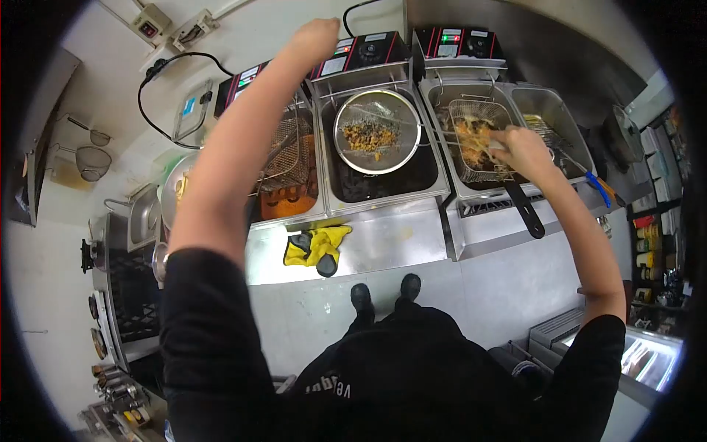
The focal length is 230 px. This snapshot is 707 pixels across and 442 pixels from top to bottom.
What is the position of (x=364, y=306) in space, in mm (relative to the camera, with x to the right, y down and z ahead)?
(70, 461, 1330)

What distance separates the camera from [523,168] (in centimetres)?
25.6

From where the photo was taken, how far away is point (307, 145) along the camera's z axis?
21.17 inches

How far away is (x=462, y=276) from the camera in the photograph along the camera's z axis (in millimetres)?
1271

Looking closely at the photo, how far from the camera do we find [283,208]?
0.634 m

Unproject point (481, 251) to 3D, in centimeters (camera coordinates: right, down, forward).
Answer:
(39.3, 6.4, 61.3)

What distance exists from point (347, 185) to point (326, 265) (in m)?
0.224

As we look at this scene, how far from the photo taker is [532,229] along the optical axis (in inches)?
12.14

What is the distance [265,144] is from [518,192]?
18.18 inches

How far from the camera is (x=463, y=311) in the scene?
4.190 feet

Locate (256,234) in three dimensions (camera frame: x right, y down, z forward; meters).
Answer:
(-0.305, 0.009, 0.672)

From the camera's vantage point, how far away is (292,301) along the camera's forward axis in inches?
58.51

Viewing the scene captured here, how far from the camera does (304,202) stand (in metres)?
0.620

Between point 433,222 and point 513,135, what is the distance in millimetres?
370

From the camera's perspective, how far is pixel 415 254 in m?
0.636

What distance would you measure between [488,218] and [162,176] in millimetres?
1618
